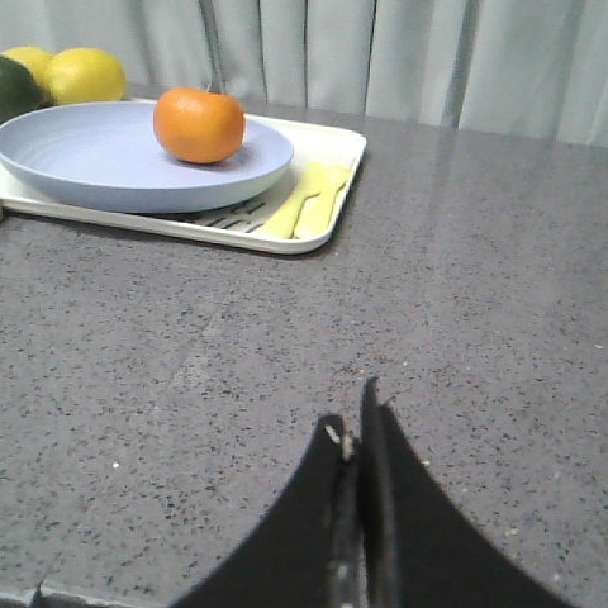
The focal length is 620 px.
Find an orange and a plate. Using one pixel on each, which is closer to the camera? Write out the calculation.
Orange: at (199, 126), depth: about 49.3 cm
Plate: at (89, 155), depth: about 54.3 cm
Compare the depths: 49.3 < 54.3
Closer: orange
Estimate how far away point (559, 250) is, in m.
0.477
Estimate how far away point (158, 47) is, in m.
0.750
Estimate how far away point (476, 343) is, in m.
0.360
